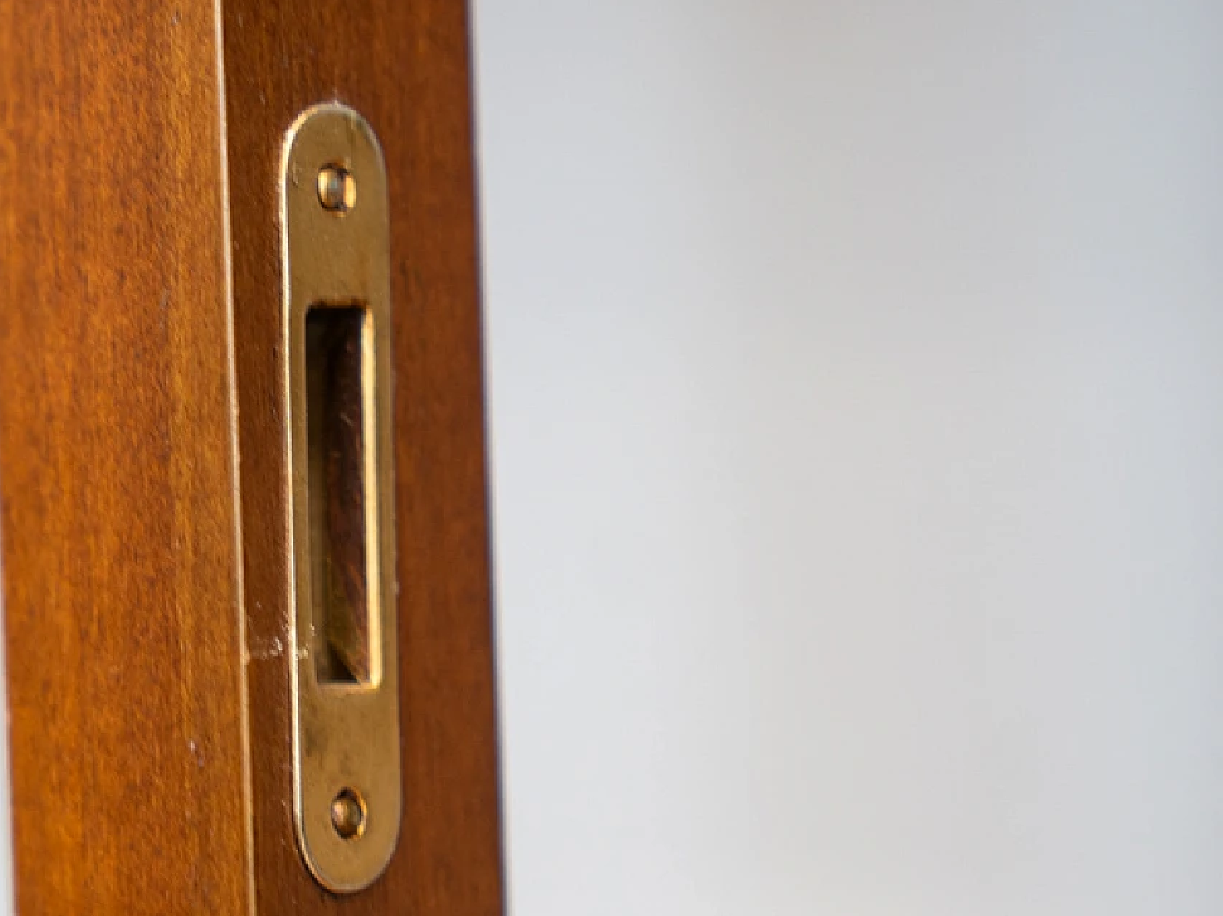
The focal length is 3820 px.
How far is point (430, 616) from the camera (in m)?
0.341
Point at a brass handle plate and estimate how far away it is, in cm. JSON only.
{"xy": [341, 497], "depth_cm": 32.9}
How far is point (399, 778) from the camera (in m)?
0.332
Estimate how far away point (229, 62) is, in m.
0.310
